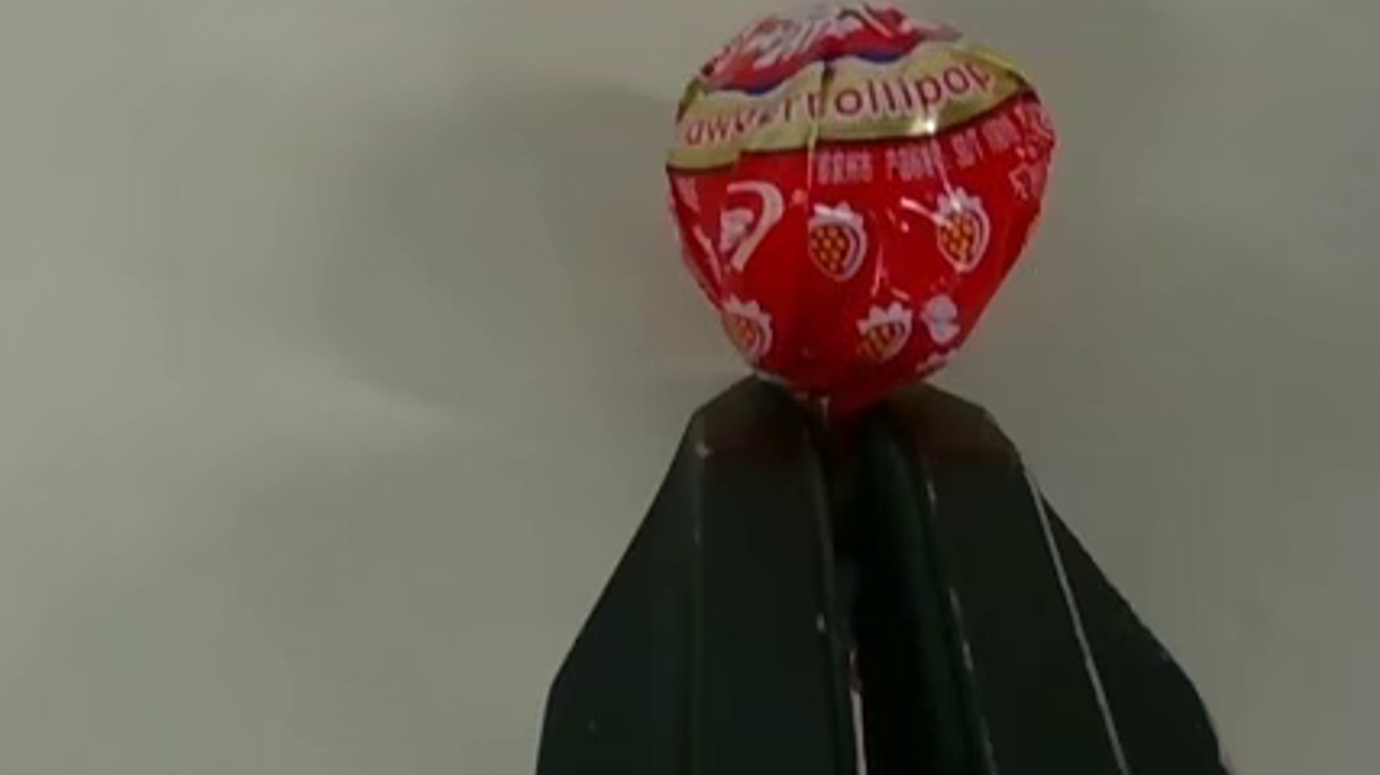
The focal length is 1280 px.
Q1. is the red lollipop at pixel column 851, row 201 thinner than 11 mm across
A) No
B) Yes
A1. A) No

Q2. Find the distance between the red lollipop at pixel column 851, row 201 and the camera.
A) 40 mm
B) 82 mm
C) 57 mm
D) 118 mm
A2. B) 82 mm

